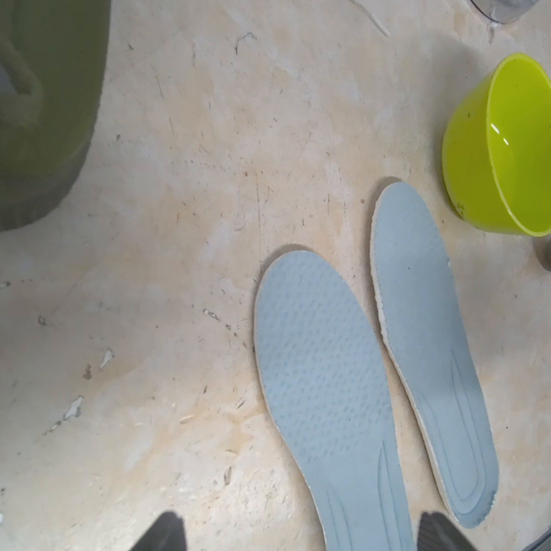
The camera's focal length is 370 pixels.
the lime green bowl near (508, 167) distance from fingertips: 30.7 cm.
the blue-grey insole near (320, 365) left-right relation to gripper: Right.
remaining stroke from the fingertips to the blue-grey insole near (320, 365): 11.2 cm.
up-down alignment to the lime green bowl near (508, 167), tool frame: 5.0 cm up.
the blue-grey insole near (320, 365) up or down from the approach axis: Down.
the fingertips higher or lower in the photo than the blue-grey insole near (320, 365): Lower.
